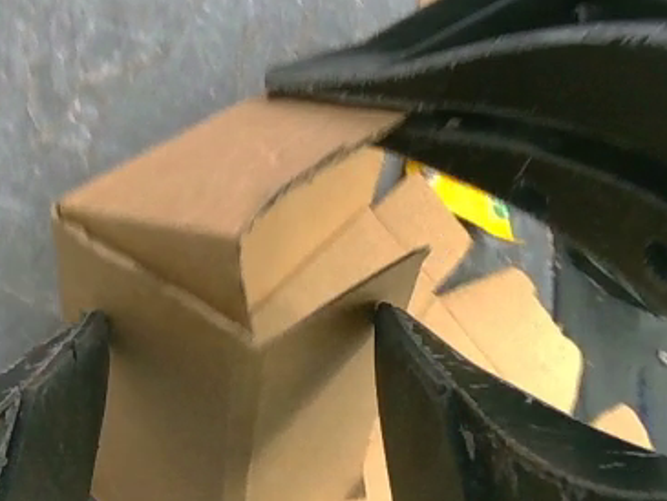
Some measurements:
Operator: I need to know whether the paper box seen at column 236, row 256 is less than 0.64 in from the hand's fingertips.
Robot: nope
